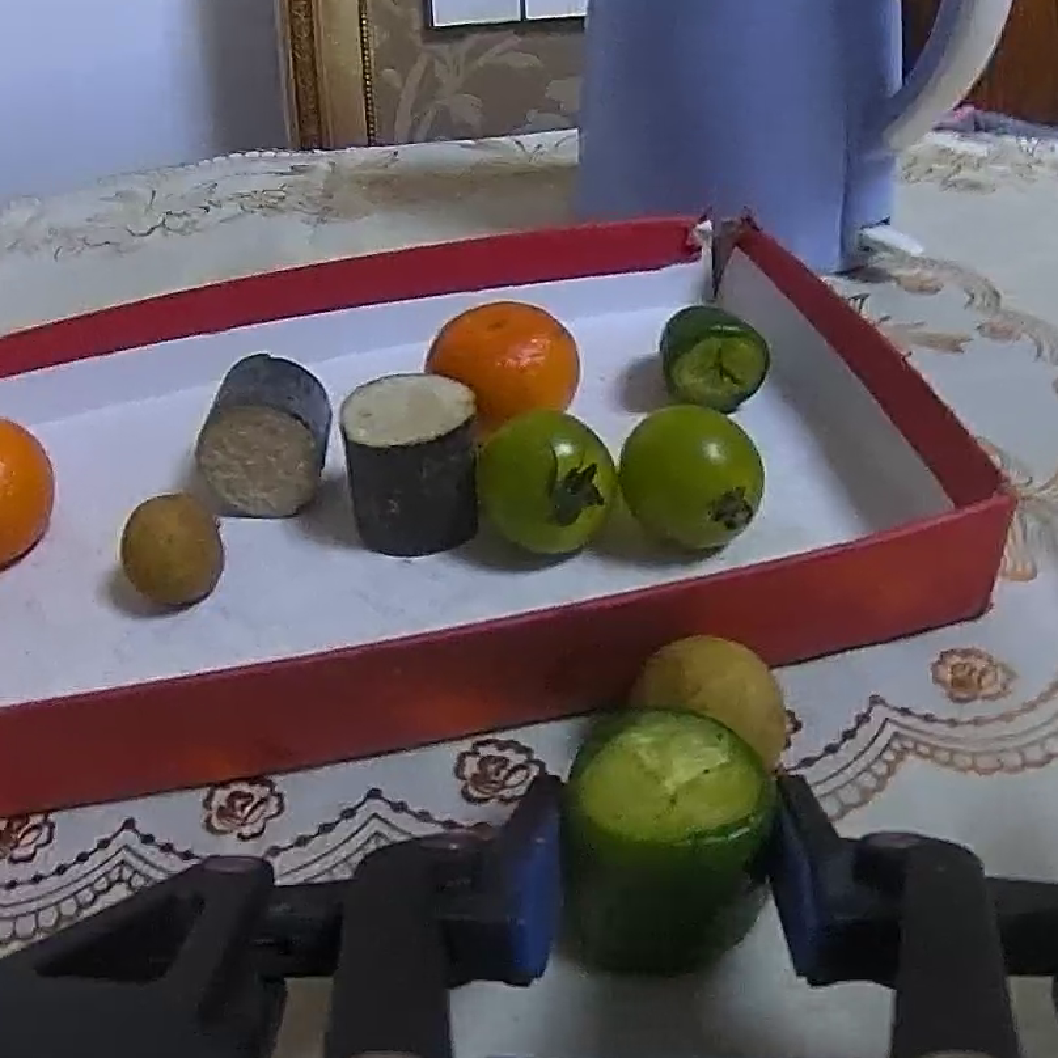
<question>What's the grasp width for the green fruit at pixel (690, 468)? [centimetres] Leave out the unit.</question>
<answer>3.5</answer>
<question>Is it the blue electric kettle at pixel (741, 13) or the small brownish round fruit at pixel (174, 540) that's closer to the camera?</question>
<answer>small brownish round fruit</answer>
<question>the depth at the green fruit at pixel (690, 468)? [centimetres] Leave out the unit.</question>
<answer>22.5</answer>
